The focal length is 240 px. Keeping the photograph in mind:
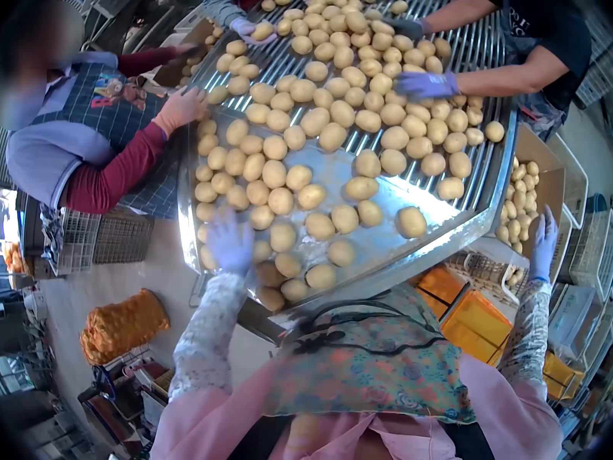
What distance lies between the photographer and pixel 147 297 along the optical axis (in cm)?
140.6

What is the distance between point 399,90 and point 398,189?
0.26 metres

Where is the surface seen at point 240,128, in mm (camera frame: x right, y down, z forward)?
(-179, -270, 577)

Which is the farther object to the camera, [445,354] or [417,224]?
[417,224]

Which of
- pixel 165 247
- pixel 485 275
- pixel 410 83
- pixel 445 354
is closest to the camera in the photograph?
pixel 445 354

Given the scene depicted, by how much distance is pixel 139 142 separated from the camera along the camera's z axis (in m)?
0.39

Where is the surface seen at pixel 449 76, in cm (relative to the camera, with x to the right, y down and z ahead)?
(34.2, -36.6, 39.8)

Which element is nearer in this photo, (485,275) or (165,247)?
(485,275)

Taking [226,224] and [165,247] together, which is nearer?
[226,224]

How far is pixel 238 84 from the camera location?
57.7 centimetres

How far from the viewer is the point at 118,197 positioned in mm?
384

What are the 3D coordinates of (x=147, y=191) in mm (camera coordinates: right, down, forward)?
(-421, -99, 517)

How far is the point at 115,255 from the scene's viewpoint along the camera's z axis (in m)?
1.18

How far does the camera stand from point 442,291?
106.2cm

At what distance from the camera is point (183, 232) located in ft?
1.93

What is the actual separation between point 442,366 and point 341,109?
0.56 meters

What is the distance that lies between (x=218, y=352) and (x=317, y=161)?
483 millimetres

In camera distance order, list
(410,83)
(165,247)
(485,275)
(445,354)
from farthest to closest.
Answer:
(165,247)
(485,275)
(410,83)
(445,354)

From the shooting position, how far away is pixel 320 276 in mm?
545

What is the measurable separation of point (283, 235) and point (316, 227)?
84mm

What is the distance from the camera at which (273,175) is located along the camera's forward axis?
562 mm

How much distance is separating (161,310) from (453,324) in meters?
1.84

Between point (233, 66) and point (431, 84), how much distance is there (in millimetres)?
577
